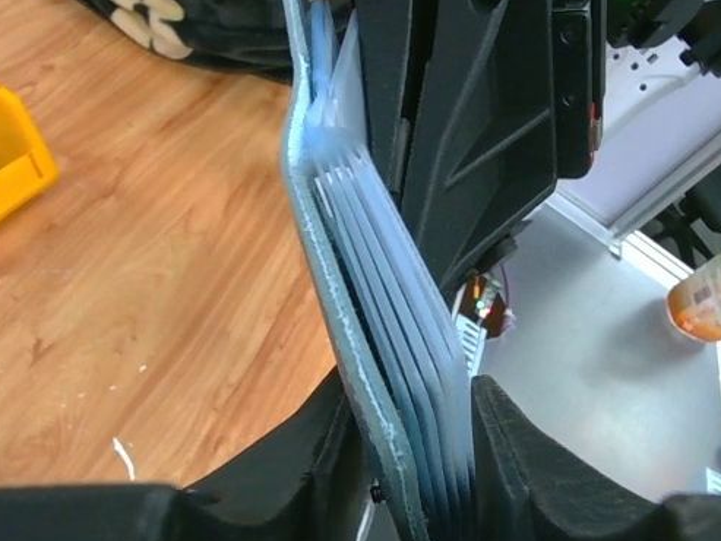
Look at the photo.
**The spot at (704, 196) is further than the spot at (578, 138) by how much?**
Roughly 1.963 m.

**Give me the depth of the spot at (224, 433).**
Roughly 0.499 m.

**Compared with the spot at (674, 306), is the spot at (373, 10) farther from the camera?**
Nope.

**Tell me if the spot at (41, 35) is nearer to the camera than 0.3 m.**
Nope.

